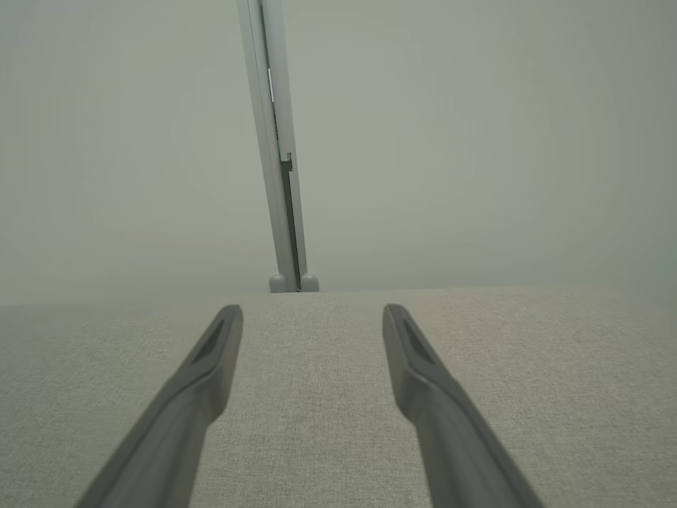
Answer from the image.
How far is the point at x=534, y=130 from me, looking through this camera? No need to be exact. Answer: 66 centimetres.
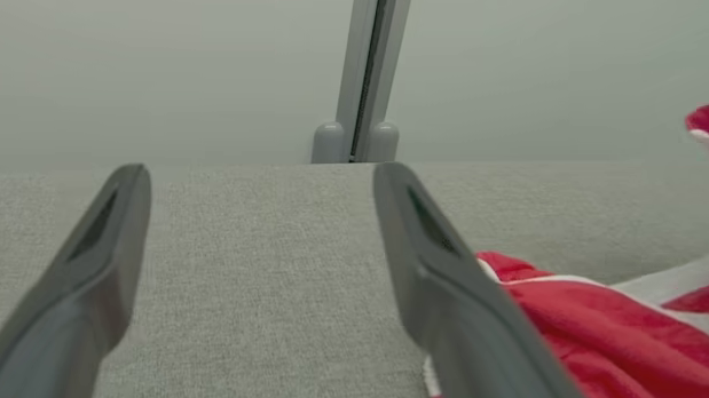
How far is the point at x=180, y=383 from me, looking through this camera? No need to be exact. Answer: 23 centimetres.
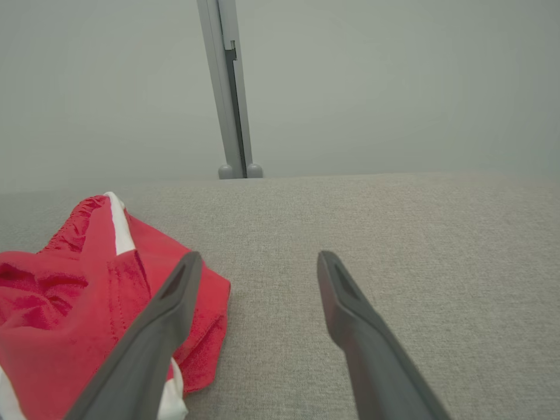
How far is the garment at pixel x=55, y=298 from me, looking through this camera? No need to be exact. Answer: 21 centimetres.
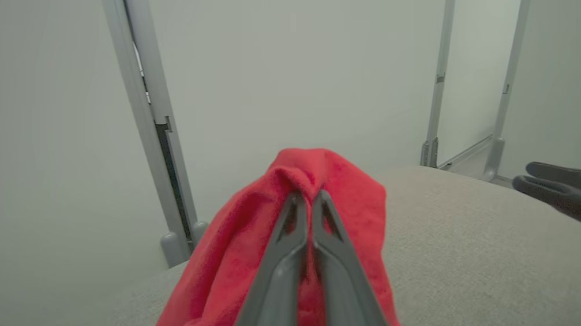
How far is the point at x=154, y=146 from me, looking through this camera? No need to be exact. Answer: 61 centimetres.
